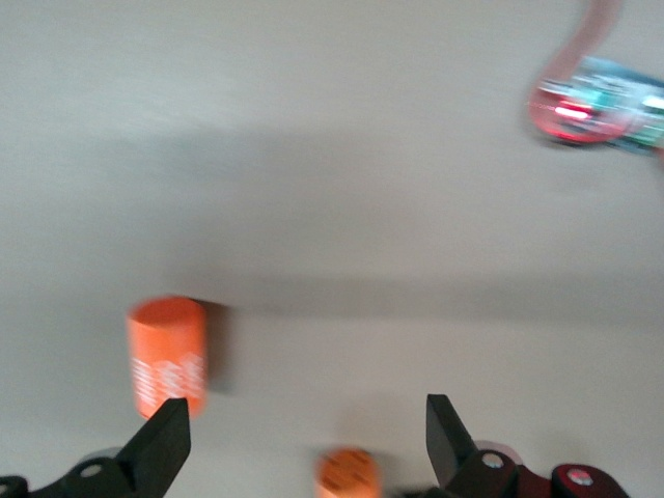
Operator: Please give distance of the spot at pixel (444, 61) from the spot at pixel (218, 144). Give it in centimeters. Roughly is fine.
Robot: about 14 cm
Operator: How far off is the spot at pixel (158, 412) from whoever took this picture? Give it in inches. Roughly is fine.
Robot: about 5 in
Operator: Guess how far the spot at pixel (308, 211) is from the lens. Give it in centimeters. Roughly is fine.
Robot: about 26 cm
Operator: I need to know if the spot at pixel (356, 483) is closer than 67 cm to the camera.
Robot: yes
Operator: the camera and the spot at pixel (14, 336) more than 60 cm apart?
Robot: no
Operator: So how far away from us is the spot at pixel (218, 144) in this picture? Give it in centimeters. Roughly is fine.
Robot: about 26 cm
